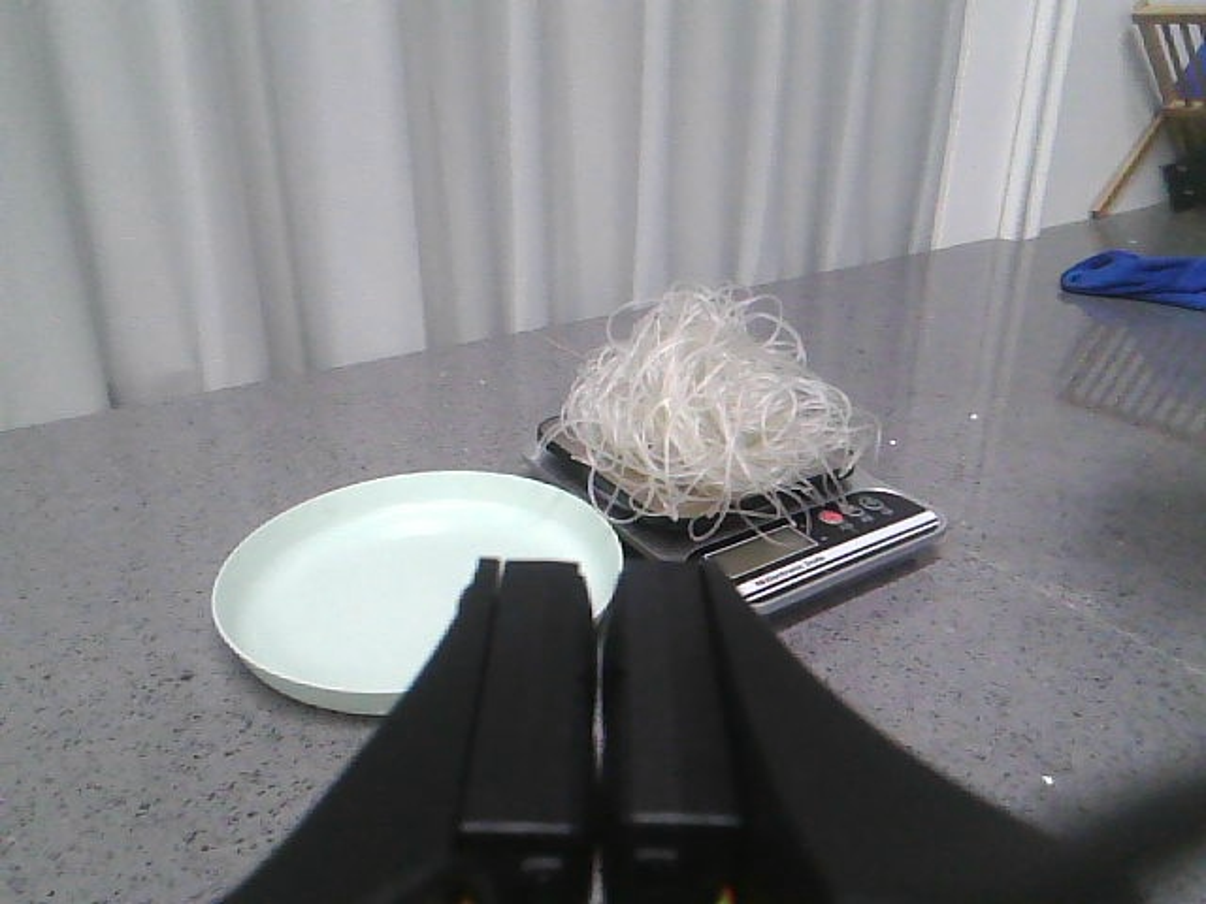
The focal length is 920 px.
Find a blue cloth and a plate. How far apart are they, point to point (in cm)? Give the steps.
Blue cloth: at (1140, 277), depth ≈ 93.8 cm
Plate: at (360, 575), depth ≈ 45.6 cm
Gap in the image plane ≈ 69.3 cm
Depth gap = 93.8 - 45.6 = 48.2 cm
Total distance = sqrt(gap in the image plane^2 + depth gap^2) = sqrt(69.3^2 + 48.2^2) = 84.4 cm
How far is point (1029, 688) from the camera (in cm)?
37.7
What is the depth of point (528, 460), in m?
0.54
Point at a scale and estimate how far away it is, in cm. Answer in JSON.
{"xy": [839, 537], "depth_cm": 44.7}
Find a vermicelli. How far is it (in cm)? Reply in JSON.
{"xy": [707, 417], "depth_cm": 43.5}
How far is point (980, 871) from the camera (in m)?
0.06
